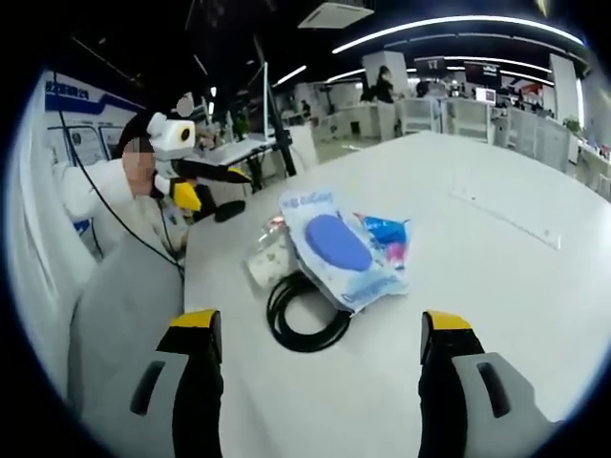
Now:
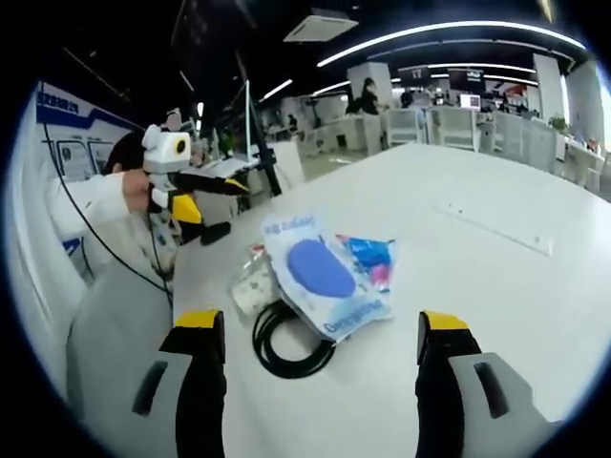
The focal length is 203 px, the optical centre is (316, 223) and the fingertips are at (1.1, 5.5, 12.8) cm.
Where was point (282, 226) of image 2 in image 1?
[300, 200]
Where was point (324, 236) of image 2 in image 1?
[341, 212]
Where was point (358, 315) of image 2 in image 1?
[375, 287]
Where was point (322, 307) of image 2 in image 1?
[340, 278]
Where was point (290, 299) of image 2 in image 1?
[309, 269]
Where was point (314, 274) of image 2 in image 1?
[332, 247]
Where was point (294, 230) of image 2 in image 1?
[312, 205]
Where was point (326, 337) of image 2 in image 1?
[344, 307]
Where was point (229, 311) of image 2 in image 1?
[242, 285]
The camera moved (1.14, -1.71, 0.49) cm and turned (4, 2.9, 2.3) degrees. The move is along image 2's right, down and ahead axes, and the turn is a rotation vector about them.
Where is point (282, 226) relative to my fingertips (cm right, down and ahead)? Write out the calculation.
In image 1: (300, 200)
Lens distortion: too large to triangulate
Depth ≈ 31.4 cm
Right of the camera = (x − centre x) × depth ÷ focal length = (282 − 316) × 31.4 ÷ 203 = -5.3 cm
Down from the camera = (y − centre y) × depth ÷ focal length = (226 − 223) × 31.4 ÷ 203 = 0.5 cm
From the fingertips = (right, down, depth) − fingertips = (-5.3, 0.5, 31.4) − (1.1, 5.5, 12.8) = (-6.4, -5.0, 18.6) cm
Between the fingers? no
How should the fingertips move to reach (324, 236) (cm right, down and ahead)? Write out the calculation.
In image 1: (341, 212)
Lens distortion: small
With the camera's turn undone = (341, 212) rotated by (-4, -2.9, -2.3) degrees = (330, 225)
Disparity in y = 225 − 236 = -11 px
Pixels from centre = 225 − 223 = 2 px
Depth = (focal length × move down − pixels from centre × move ahead) ÷ disparity = (203 × (-1.71) − 2 × 0.49) ÷ (-11) = (-347.13 − 0.98) ÷ (-11) = -348.11 ÷ (-11) = 31.6 cm
Right of the camera = (x − centre x) × depth ÷ focal length = (324 − 316) × 31.6 ÷ 203 = 1.2 cm
Down from the camera = (y − centre y) × depth ÷ focal length = (236 − 223) × 31.6 ÷ 203 = 2.0 cm
From the fingertips = (right, down, depth) − fingertips = (1.2, 2.0, 31.6) − (1.1, 5.5, 12.8) = (0.1, -3.5, 18.8) cm
Between the fingers? no
